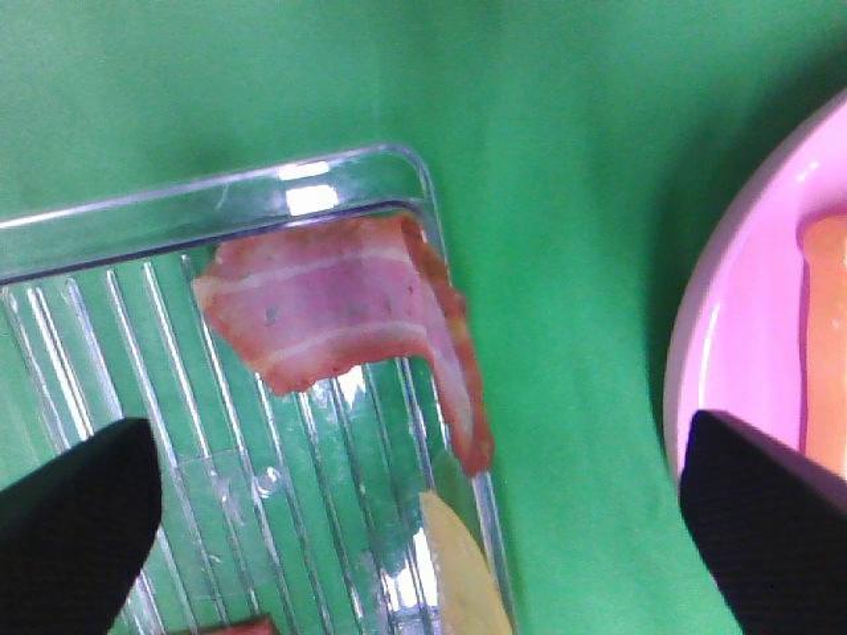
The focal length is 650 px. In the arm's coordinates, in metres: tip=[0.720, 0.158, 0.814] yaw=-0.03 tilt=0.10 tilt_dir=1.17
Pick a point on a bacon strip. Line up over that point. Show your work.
Bacon strip: at (310, 303)
Going straight down, the gripper lands at: (407, 330)
Offset right in the picture ≈ -0.028 m
Offset up in the picture ≈ 0.007 m
Picture right, in the arm's axes = (cos(yaw), sin(yaw)) = (cos(-0.03), sin(-0.03)) = (1.000, -0.030)
Picture up, in the arm's axes = (-sin(yaw), cos(yaw)) = (0.030, 1.000)
Move = offset right × picture right + offset up × picture up = -0.028 × (1.000, -0.030) + 0.007 × (0.030, 1.000) = (-0.028, 0.008) m
Target = tip + move = (0.720, 0.158) + (-0.028, 0.008) = (0.692, 0.166) m
Length of the move = √((-0.028)² + 0.008²) = 0.029 m
Already lined up (within 0.02 m)? 0.029 ≥ 0.02, so no
